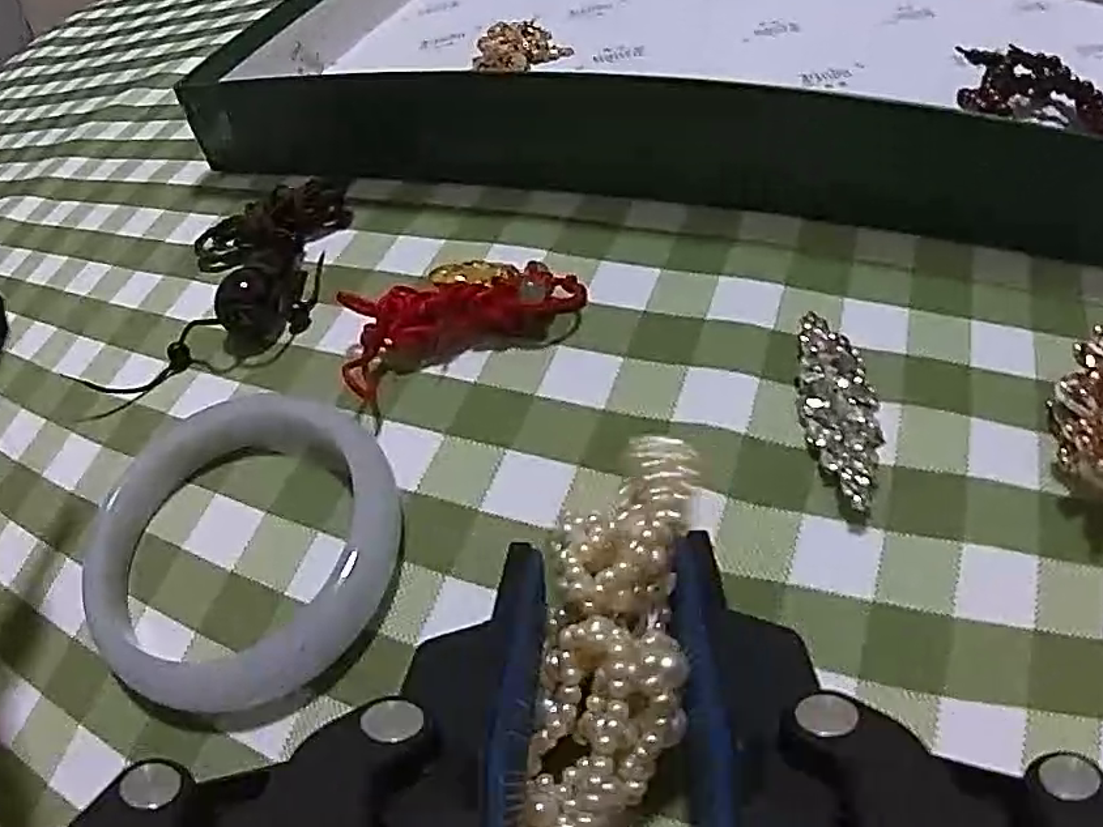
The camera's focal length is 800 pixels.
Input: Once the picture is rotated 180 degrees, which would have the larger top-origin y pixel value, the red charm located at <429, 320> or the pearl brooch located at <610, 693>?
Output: the red charm
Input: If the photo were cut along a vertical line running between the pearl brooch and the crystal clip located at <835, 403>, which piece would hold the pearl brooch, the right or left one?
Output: left
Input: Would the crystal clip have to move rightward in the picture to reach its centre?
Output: no
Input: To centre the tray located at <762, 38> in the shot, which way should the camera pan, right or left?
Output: right
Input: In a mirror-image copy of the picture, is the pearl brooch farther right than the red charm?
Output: no
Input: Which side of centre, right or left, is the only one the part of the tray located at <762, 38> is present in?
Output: right
